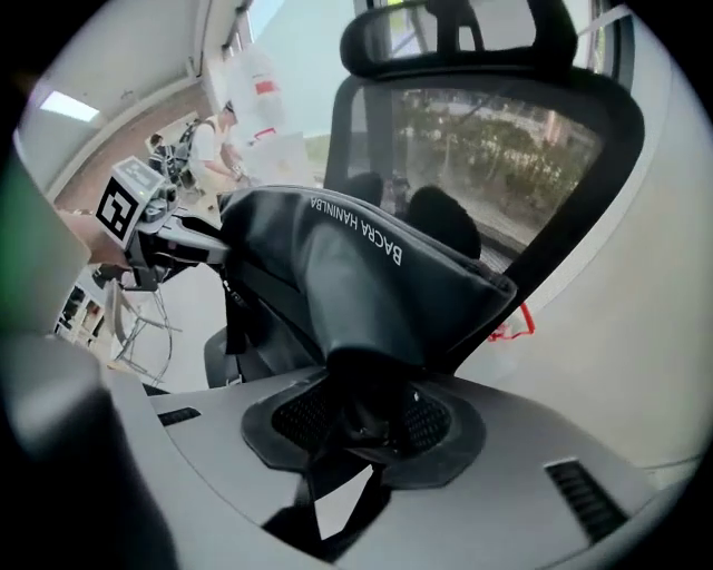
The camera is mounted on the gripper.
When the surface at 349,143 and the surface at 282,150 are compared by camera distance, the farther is the surface at 282,150.
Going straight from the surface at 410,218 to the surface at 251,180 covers ninety-six centimetres.
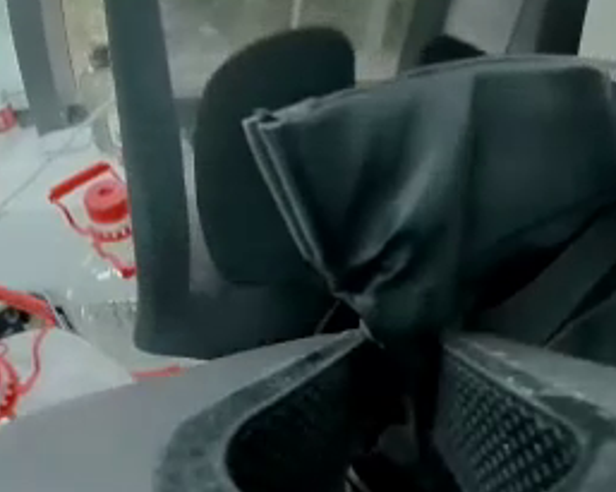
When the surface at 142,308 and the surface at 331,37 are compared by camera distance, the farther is the surface at 142,308.
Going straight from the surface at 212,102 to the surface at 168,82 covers three centimetres.
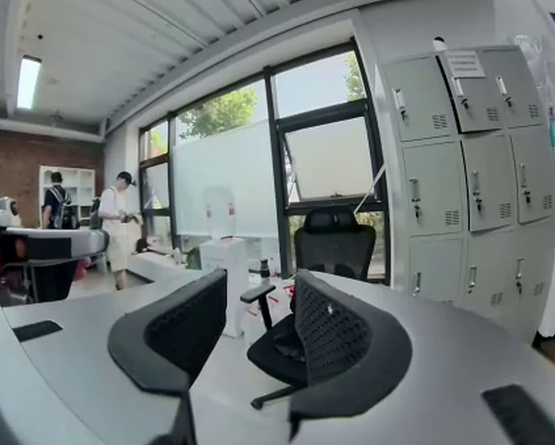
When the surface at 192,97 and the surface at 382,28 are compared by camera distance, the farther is the surface at 192,97.
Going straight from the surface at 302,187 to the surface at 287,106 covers eighty-three centimetres.
